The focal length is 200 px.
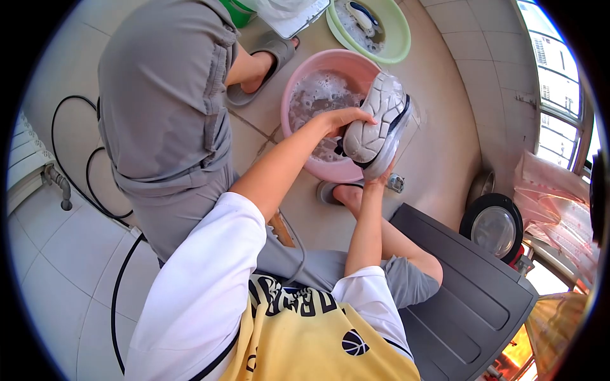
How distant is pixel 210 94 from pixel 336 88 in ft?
1.699

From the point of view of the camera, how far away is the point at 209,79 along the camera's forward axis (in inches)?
3.91

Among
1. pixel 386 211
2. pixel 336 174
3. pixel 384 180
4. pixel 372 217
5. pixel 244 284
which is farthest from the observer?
pixel 386 211

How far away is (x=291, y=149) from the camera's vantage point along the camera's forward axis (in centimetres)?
28.0

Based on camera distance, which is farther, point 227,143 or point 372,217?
point 372,217

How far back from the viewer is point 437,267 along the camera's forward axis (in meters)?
0.375

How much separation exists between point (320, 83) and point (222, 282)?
55.8 cm

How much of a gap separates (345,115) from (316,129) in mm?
65

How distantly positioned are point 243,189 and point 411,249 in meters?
0.425

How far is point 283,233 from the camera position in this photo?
0.440m

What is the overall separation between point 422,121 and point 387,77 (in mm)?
605

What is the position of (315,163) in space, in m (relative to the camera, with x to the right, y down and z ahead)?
(0.026, -0.107, 0.598)

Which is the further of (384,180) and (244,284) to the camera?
(384,180)

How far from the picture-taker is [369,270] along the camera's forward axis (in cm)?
32.4

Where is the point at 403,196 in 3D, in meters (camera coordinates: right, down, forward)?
(0.487, -0.004, 0.901)

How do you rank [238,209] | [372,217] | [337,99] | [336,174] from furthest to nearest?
[336,174]
[337,99]
[372,217]
[238,209]

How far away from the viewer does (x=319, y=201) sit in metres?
0.684

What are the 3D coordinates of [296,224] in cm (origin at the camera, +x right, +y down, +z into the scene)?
(-3.7, 9.6, 69.6)

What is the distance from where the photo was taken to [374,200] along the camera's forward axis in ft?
1.446

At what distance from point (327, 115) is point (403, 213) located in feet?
2.391

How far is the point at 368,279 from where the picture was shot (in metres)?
0.304

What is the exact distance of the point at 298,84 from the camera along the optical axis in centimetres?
48.2

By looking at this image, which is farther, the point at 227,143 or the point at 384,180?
the point at 384,180
